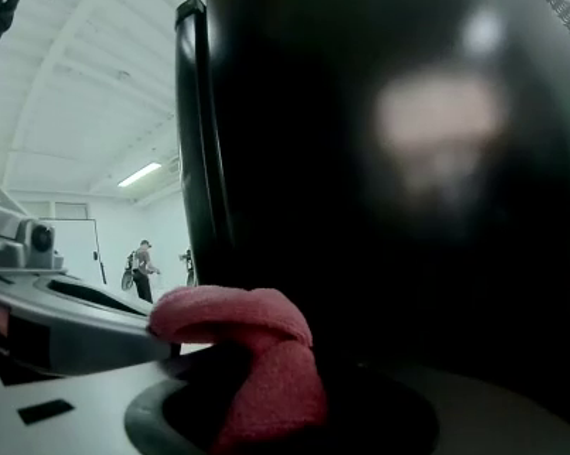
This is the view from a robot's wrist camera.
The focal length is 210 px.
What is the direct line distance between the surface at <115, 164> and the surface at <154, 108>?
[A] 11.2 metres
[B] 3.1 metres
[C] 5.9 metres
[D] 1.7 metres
D
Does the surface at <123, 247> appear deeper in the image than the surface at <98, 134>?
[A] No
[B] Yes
B
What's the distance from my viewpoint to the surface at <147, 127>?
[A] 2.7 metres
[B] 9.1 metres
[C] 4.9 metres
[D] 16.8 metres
A
